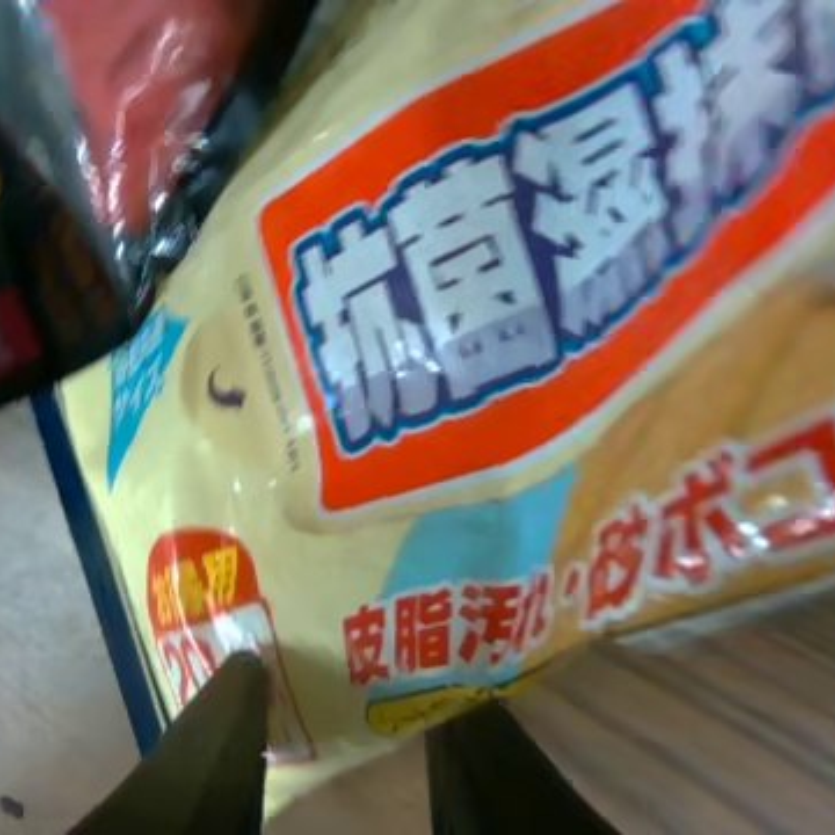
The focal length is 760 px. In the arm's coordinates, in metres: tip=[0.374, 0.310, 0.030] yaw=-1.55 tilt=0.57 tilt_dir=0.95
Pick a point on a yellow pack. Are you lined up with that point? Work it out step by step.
Yellow pack: at (583, 395)
Spot straight below the gripper: (341, 690)
Offset right in the picture ~ 0.028 m
Offset up in the picture ~ 0.037 m
Picture right, in the arm's axes = (cos(yaw), sin(yaw)) = (cos(-1.55), sin(-1.55)) = (0.021, -1.000)
Picture up, in the arm's axes = (-sin(yaw), cos(yaw)) = (1.000, 0.021)
Move = offset right * picture right + offset up * picture up = 0.028 * (0.021, -1.000) + 0.037 * (1.000, 0.021) = (0.038, -0.027) m
New position = tip + move = (0.374, 0.310) + (0.038, -0.027) = (0.412, 0.283) m
Length of the move = sqrt(0.038**2 + (-0.027)**2) = 0.047 m
Lined up (within 0.02 m)? 0.047 >= 0.02, so no
